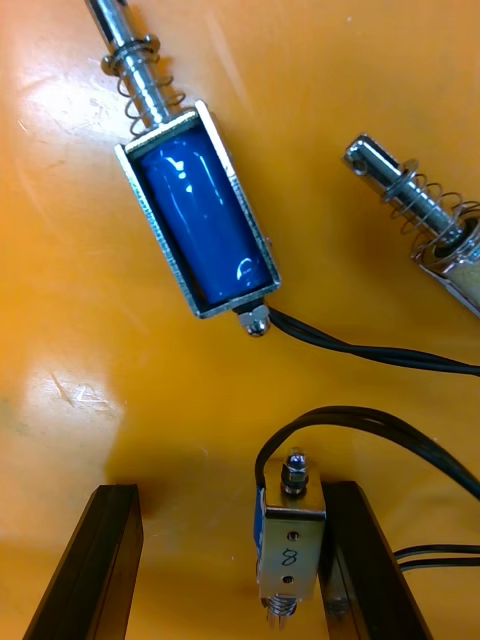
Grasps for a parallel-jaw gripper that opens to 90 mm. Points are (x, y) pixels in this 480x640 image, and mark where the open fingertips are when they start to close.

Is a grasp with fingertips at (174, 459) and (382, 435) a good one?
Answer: No

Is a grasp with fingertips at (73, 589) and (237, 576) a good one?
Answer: No

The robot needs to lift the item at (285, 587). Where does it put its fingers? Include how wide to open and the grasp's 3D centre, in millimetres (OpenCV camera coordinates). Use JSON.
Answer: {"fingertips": [[211, 525], [369, 522]], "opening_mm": 40, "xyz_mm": [15, 54, 98]}

